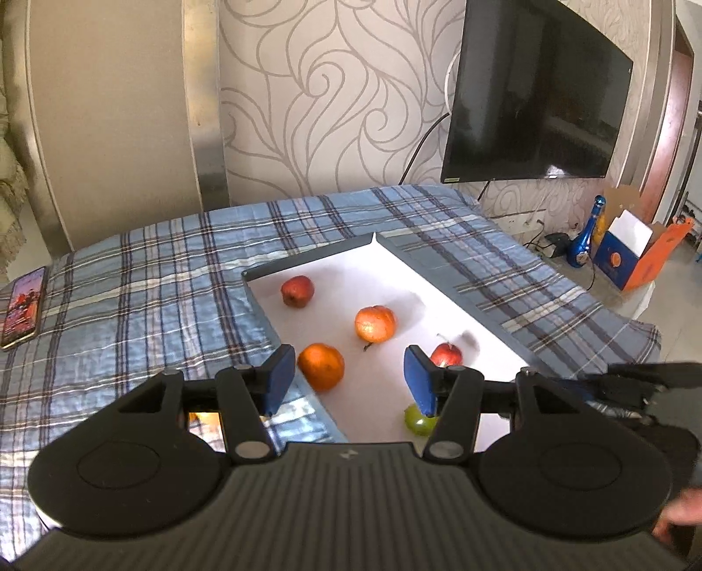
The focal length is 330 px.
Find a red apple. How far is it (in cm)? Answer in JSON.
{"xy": [298, 290], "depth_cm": 33.1}
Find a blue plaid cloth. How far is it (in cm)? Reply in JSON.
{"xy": [147, 300], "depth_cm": 34.1}
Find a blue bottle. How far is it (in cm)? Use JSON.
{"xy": [578, 251], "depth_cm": 107.7}
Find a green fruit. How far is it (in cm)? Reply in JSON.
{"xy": [422, 425], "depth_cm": 22.3}
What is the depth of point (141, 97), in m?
0.383
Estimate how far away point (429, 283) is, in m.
0.345
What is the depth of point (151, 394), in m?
0.079
